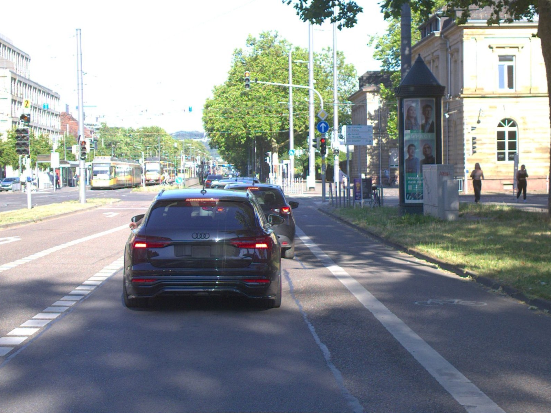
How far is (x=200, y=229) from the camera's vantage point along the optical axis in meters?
13.4

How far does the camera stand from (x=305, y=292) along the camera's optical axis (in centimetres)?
1642

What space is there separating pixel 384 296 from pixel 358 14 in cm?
1671

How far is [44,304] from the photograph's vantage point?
571 inches

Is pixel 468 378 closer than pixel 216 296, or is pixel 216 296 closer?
pixel 468 378

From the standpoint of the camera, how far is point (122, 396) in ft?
27.6

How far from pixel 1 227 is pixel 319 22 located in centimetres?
1024

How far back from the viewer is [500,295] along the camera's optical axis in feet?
52.5

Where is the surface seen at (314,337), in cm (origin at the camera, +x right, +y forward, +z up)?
(38, 1153, -127)

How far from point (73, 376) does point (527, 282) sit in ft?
28.0

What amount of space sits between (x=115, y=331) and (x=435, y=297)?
5124 mm

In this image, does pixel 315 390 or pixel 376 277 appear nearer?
pixel 315 390

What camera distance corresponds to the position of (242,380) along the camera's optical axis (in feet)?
29.6

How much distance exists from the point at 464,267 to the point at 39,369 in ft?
37.2

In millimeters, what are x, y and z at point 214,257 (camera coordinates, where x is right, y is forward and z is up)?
(-680, 13219, -565)

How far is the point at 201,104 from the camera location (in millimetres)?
71946

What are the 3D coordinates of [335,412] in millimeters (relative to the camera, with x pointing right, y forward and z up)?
(408, 8100, -1403)

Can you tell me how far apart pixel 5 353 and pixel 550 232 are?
18422 mm

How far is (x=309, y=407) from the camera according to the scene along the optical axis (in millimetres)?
8135

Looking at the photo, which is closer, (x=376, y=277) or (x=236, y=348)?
(x=236, y=348)

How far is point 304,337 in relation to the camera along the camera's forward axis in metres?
11.8

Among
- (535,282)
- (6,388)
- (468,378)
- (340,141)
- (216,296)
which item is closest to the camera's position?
(6,388)

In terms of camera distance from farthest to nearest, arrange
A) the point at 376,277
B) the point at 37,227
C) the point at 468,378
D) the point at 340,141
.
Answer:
the point at 340,141, the point at 37,227, the point at 376,277, the point at 468,378
